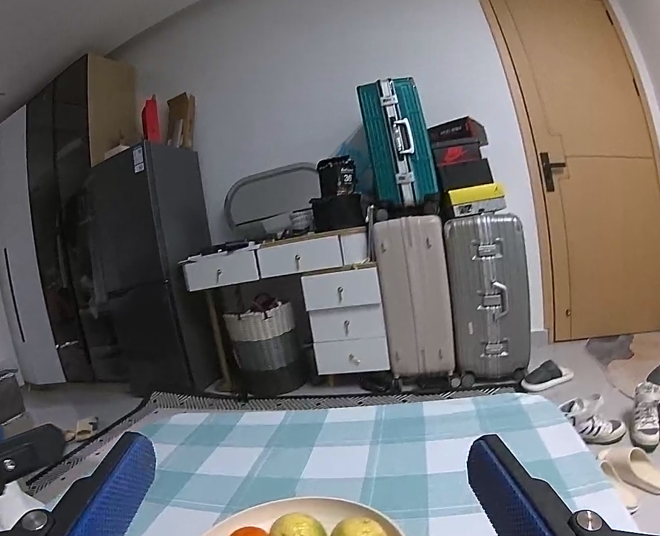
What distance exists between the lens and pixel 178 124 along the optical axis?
2.382 m

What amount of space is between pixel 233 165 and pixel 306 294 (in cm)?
110.9

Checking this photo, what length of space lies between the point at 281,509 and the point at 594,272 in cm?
231.3

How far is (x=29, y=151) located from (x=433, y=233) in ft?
9.939

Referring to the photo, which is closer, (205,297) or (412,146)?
(412,146)

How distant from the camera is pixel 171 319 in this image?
1948mm

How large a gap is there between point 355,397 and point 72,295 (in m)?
2.113

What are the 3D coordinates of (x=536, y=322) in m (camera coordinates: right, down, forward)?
(1.232, 0.276, 2.038)

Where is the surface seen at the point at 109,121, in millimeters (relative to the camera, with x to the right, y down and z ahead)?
(-1516, -1107, 2268)

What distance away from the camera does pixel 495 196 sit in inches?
65.96

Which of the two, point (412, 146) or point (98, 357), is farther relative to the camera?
point (98, 357)

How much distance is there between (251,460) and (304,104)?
2186mm

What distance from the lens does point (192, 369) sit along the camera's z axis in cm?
198.8

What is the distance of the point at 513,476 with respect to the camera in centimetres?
7.8

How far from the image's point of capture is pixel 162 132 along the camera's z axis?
2439 millimetres

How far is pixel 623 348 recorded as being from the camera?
65.92 inches

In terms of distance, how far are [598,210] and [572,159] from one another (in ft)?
1.093

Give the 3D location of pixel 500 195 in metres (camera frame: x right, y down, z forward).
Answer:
(0.796, -0.367, 1.672)

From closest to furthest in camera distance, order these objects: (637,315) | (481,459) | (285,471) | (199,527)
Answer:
(481,459), (199,527), (285,471), (637,315)

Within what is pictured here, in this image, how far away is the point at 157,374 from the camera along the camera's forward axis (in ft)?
6.650

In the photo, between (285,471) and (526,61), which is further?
(526,61)

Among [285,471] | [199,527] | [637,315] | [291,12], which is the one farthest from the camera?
[291,12]

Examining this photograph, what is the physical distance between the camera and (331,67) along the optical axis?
2.174 meters
